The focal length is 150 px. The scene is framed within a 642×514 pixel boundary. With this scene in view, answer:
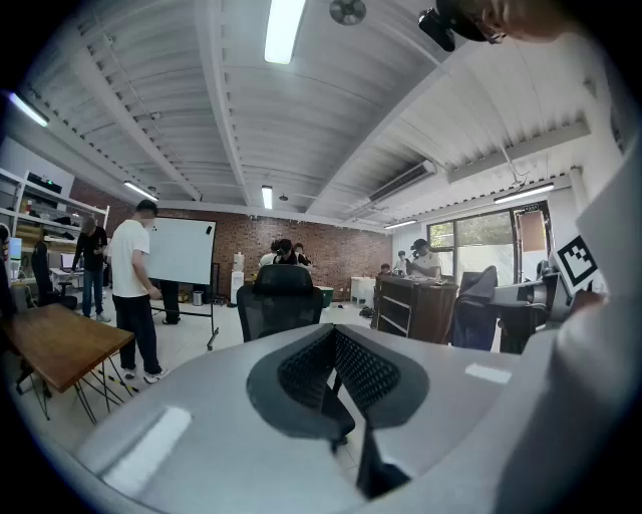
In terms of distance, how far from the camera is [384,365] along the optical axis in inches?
2.35

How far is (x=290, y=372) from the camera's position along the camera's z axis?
63mm

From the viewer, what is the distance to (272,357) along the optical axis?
6.4 centimetres

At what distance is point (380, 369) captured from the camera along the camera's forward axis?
6.1 centimetres

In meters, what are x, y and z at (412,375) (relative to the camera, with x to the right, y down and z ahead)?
(0.037, 0.051, 0.047)

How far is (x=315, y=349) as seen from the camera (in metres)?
0.082

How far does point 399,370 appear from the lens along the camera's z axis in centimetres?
5.1

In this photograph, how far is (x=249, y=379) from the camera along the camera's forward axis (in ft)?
0.156

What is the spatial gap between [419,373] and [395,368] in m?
0.011

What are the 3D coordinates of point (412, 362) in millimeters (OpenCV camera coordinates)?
(42, 51, 55)

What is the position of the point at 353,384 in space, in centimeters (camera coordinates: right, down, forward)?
(1.9, 8.4, 7.7)

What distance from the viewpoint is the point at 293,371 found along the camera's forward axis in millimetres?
65

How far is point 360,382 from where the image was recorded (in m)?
0.072
